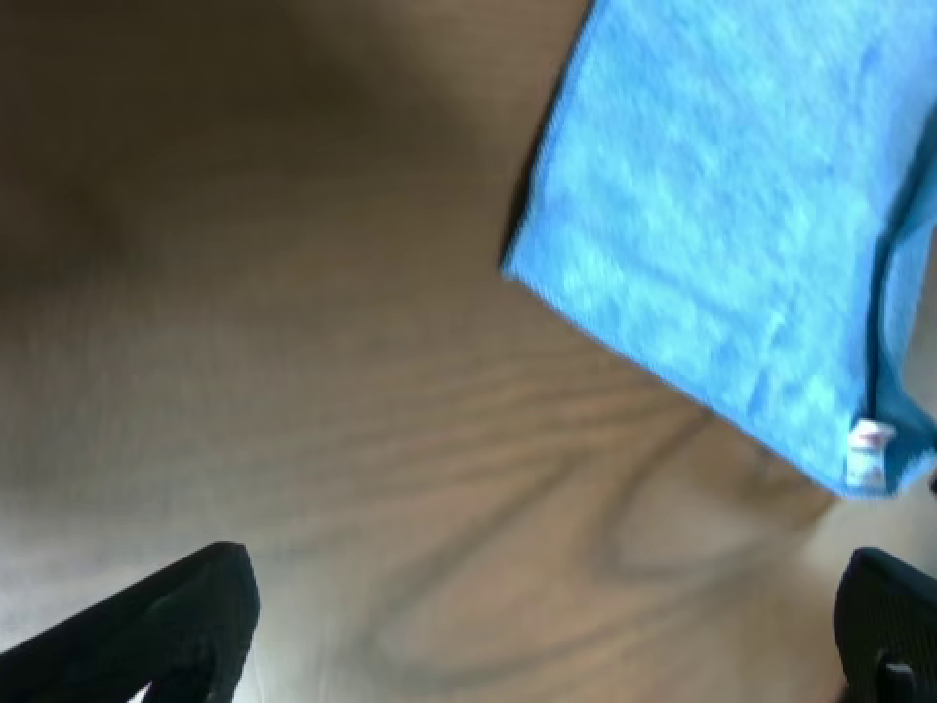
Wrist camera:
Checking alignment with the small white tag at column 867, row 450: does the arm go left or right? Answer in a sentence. The small white tag at column 867, row 450 is positioned to the gripper's right.
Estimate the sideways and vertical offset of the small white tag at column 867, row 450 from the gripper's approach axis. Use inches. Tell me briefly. You'd move 6.9 in to the right and 4.8 in down.
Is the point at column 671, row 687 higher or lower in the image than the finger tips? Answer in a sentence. The point at column 671, row 687 is lower in the image.
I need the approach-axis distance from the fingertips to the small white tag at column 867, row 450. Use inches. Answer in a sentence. Along the gripper's pointing direction, the small white tag at column 867, row 450 lies ahead of the fingertips by 8.2 in.
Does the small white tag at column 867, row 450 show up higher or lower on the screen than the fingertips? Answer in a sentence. The small white tag at column 867, row 450 is higher in the image.
